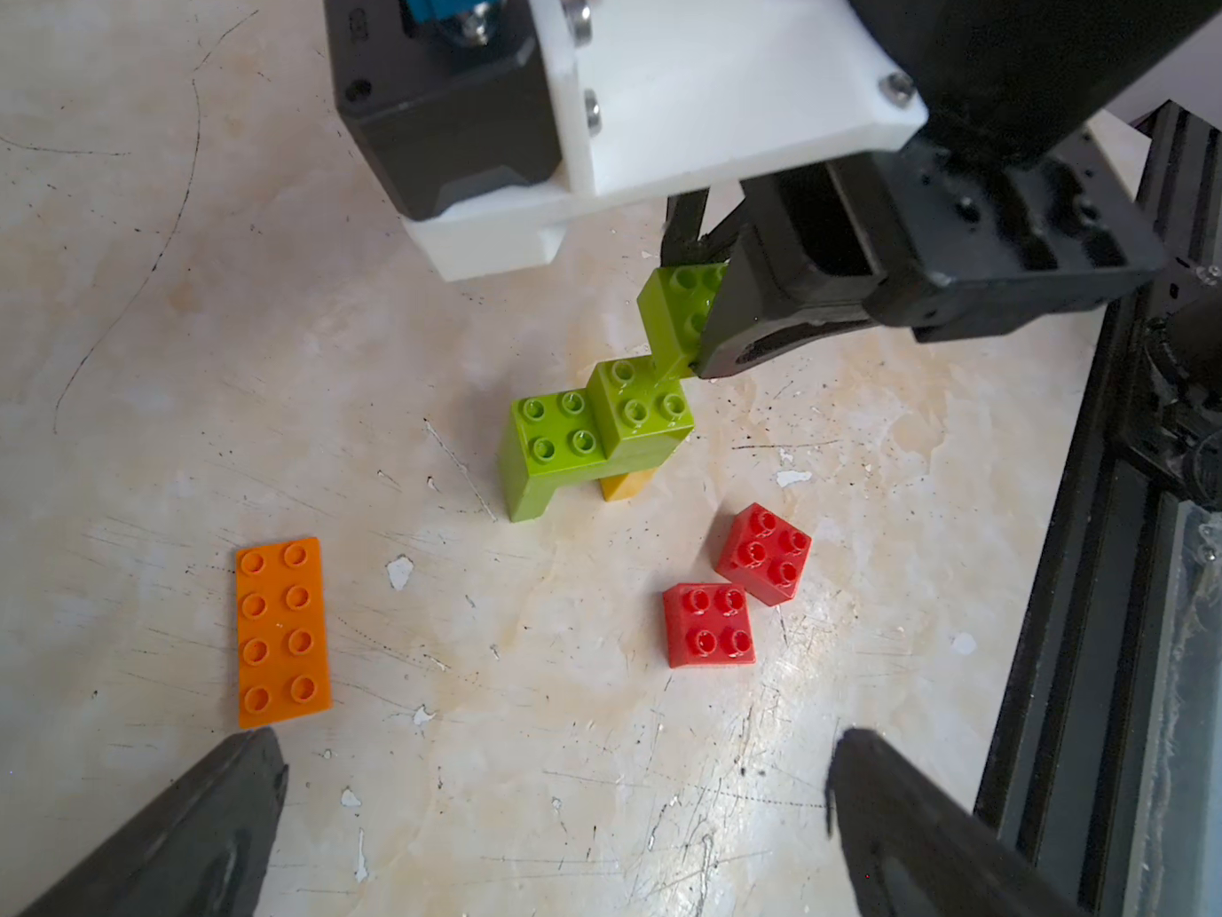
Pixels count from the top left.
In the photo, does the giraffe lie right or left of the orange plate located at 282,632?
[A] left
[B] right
[B]

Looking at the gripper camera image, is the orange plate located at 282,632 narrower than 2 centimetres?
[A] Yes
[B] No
[B]

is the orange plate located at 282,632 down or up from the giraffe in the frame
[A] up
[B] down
[B]

